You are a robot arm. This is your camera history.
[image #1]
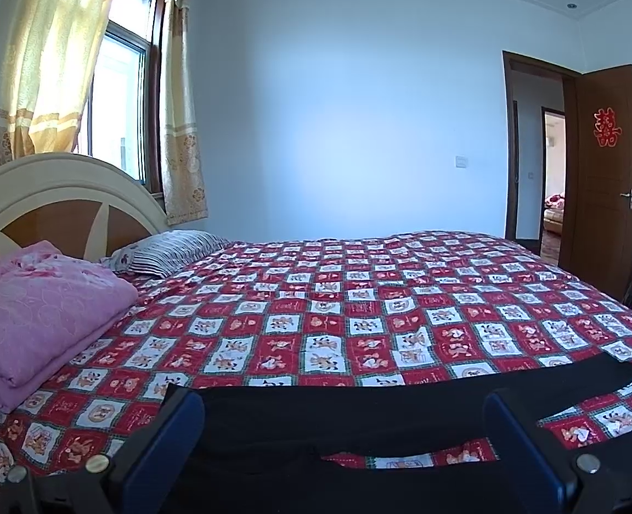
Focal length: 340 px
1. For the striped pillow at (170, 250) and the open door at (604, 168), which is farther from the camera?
the open door
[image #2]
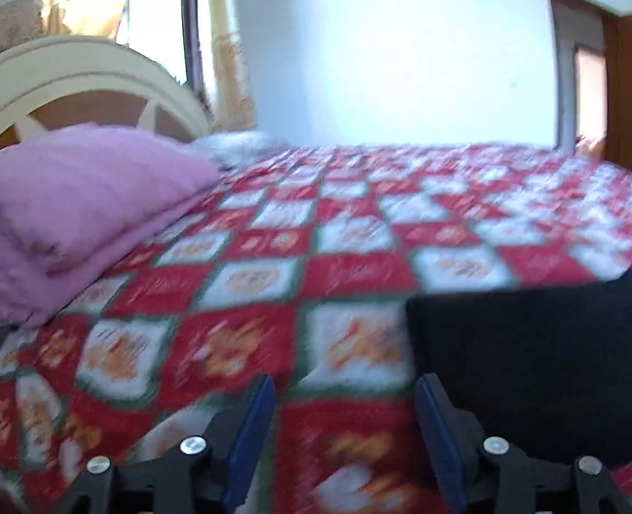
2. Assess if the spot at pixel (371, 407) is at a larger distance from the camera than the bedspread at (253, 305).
no
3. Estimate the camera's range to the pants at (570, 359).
roughly 15cm
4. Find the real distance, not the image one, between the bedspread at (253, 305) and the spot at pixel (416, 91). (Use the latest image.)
roughly 238cm
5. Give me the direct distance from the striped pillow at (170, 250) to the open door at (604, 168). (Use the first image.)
roughly 309cm
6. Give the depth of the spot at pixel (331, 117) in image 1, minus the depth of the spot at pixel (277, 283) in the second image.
209cm
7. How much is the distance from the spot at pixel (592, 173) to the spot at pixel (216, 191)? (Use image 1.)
roughly 316cm
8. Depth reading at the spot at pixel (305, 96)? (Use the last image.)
roughly 222cm
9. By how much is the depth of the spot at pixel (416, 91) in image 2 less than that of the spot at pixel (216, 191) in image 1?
40cm
